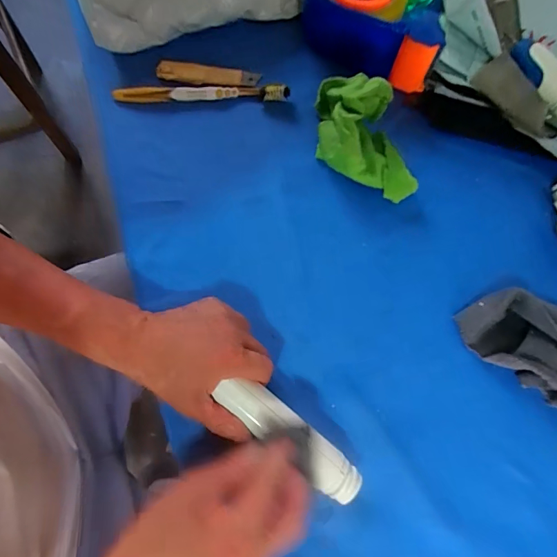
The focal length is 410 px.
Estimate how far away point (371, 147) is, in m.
0.371
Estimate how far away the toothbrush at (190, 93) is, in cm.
42.5
